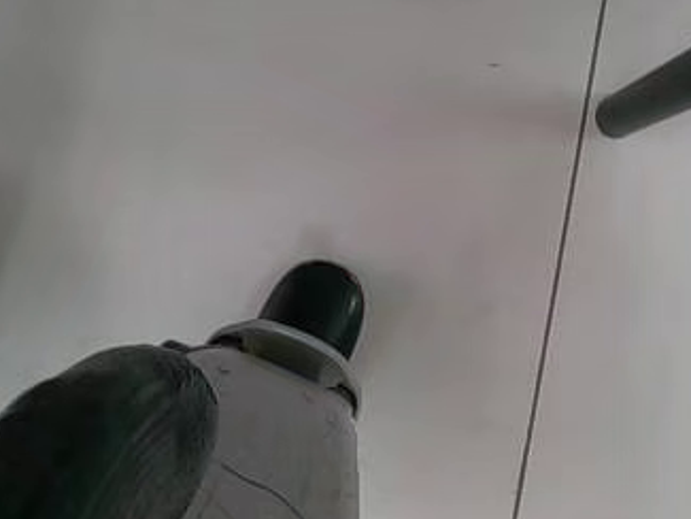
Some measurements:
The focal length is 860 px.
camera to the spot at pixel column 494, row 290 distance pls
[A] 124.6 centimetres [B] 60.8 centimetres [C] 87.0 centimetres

B

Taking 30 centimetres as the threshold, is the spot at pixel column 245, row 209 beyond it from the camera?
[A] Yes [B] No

A

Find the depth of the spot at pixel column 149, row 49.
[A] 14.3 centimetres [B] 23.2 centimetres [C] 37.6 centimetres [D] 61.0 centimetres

D

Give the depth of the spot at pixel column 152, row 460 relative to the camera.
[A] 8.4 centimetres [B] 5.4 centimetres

A

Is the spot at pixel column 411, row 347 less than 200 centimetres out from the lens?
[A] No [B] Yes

B

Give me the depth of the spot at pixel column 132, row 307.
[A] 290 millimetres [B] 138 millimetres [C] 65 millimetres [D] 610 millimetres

D

